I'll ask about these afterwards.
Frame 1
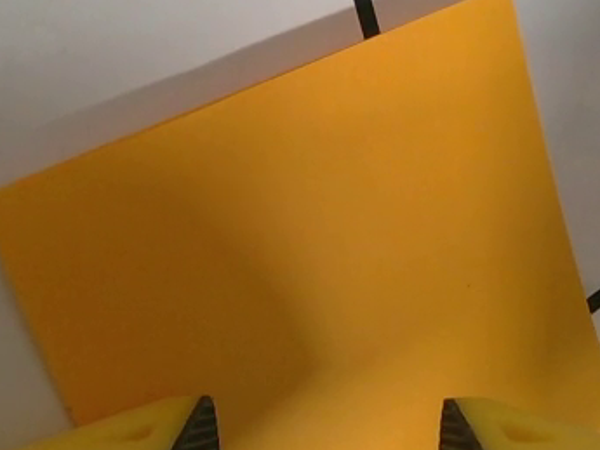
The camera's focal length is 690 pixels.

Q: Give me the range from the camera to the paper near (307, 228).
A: 10.7 cm
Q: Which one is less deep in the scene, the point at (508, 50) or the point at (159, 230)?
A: the point at (159, 230)
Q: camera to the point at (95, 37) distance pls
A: 9.0 cm
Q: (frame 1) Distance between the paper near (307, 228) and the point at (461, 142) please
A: 3.8 cm
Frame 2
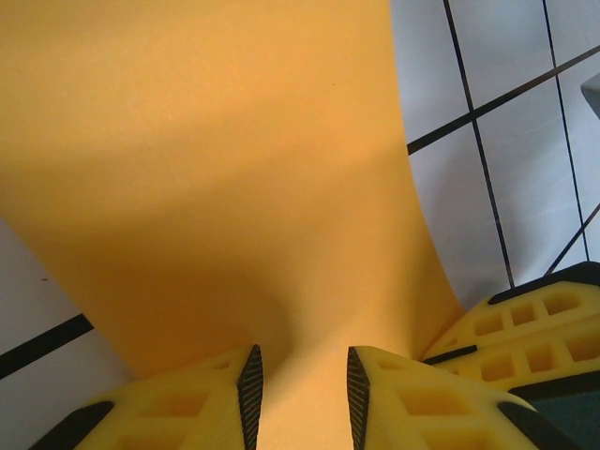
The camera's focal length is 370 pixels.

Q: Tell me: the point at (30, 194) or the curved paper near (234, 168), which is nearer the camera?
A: the point at (30, 194)
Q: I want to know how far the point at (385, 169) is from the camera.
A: 12.6 cm
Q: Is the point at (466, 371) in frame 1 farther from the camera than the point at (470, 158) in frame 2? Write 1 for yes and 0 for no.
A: 0
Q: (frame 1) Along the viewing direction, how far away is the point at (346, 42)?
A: 11.3 cm
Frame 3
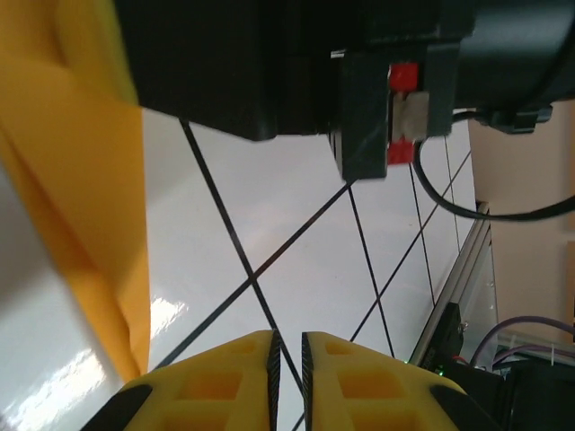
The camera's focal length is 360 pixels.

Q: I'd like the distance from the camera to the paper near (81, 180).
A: 11.3 cm
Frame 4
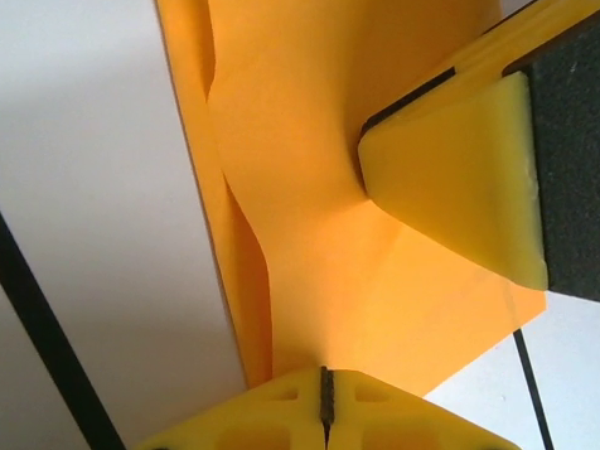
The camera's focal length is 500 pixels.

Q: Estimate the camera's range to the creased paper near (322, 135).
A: 9.8 cm
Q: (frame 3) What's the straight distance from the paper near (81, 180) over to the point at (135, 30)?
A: 5.4 cm
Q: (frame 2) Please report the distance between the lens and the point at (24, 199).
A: 6.8 cm
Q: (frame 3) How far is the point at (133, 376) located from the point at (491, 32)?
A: 15.1 cm
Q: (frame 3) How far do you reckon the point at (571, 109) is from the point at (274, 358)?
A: 52.6 cm
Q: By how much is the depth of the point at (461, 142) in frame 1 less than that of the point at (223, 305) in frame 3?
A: 3.6 cm
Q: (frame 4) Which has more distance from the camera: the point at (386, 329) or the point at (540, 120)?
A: the point at (386, 329)
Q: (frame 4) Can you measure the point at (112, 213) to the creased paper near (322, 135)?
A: 4.2 cm
